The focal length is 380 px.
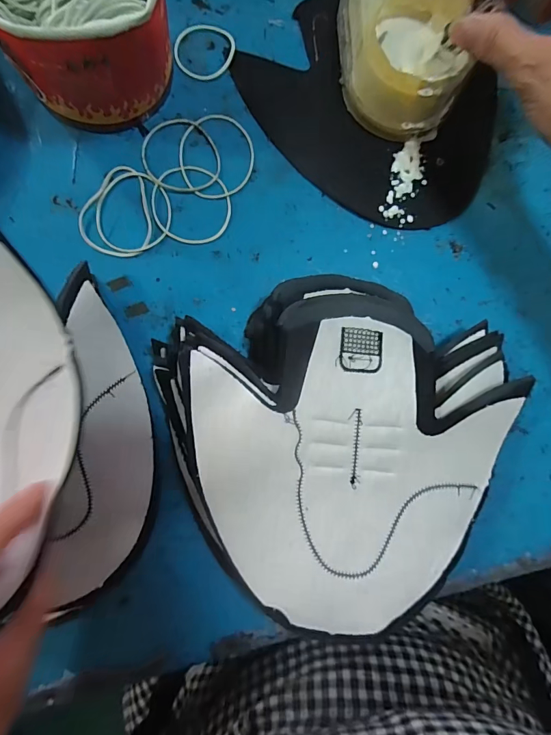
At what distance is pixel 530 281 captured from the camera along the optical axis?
11.21 inches

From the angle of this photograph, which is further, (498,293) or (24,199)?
(498,293)

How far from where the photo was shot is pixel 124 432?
0.238 metres

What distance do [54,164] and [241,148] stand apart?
127 millimetres

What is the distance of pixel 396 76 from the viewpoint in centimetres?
24.3

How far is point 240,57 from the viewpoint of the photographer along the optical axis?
0.277 m

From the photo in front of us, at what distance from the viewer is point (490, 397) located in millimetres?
233

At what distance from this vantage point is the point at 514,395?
0.234 m

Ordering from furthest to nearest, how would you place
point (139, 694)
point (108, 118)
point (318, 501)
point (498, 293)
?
point (139, 694) → point (498, 293) → point (108, 118) → point (318, 501)

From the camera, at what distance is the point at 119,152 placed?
0.864 ft

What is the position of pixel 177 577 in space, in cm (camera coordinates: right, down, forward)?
(-6.2, 13.3, 24.2)

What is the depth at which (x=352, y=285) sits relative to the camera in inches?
9.82

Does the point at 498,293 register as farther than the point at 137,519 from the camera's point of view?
Yes

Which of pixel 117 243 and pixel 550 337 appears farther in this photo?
pixel 550 337

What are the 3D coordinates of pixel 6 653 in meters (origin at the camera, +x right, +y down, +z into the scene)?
(-0.110, 0.117, 0.157)

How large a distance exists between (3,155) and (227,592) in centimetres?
32.2

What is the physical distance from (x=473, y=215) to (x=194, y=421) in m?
0.249

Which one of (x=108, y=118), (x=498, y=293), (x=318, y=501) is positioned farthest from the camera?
(x=498, y=293)

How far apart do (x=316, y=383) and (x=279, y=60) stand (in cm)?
24.3

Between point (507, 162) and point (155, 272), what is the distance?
10.82 inches

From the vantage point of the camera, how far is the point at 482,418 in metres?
0.232

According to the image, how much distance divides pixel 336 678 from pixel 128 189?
1.165 ft

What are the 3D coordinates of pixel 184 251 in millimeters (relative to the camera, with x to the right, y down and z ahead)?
(-62, -79, 260)
